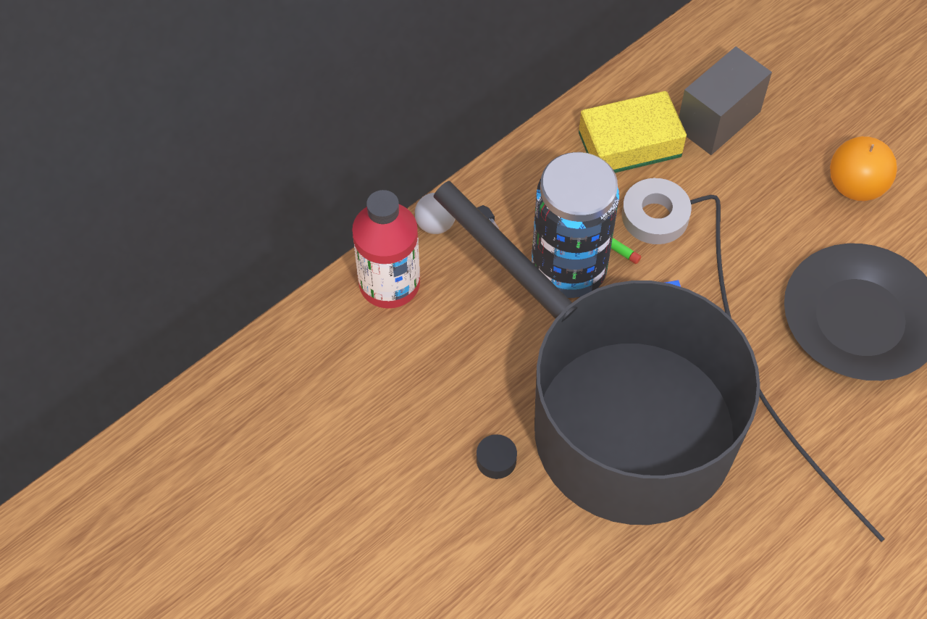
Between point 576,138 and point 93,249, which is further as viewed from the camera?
point 93,249

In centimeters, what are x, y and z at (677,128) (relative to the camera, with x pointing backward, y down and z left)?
(-151.9, -19.1, -22.6)

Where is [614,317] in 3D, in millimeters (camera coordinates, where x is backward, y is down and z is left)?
(-1384, 8, -146)

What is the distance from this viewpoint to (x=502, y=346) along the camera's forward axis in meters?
1.433

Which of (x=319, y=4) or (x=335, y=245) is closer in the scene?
(x=319, y=4)

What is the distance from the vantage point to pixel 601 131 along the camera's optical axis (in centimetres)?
151.8

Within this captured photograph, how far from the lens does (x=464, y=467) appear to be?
53.83 inches

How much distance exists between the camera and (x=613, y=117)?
1.527 metres

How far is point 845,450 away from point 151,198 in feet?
2.751

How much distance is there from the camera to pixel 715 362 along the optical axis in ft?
4.539

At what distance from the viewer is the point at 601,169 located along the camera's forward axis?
135.4cm

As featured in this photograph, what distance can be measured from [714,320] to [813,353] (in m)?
0.135

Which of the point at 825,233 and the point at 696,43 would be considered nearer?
the point at 825,233

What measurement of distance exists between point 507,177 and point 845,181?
35.2 cm

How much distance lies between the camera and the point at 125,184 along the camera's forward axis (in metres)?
1.634

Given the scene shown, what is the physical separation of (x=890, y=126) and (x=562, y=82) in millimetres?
749

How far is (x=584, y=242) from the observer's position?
1366mm
